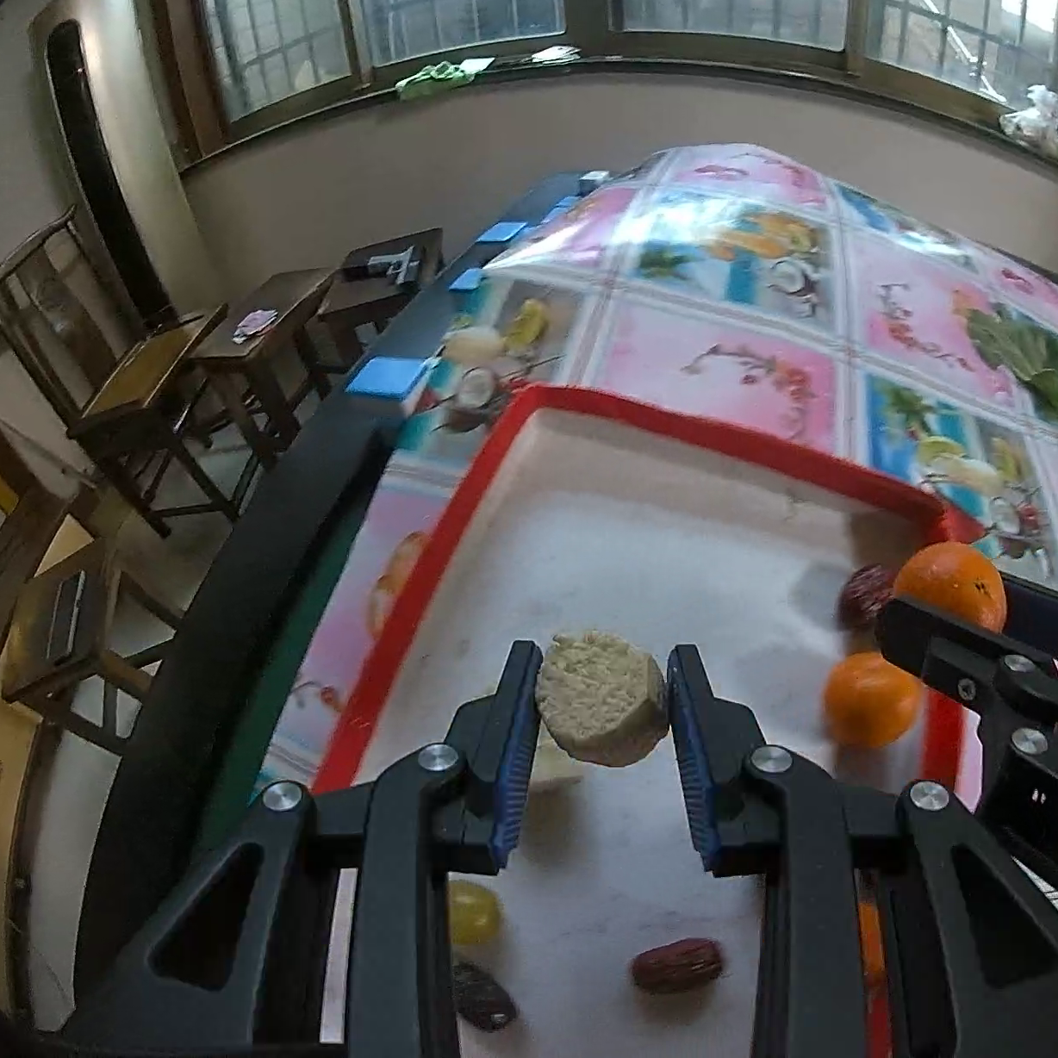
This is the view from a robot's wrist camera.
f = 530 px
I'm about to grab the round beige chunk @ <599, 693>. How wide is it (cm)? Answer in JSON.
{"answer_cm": 2.7}

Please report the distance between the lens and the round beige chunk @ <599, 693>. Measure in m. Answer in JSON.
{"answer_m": 0.102}

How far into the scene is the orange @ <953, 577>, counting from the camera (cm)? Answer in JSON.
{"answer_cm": 12.6}

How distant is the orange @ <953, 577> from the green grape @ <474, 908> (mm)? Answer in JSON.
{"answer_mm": 167}

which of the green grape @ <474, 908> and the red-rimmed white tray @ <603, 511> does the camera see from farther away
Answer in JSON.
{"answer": "red-rimmed white tray"}

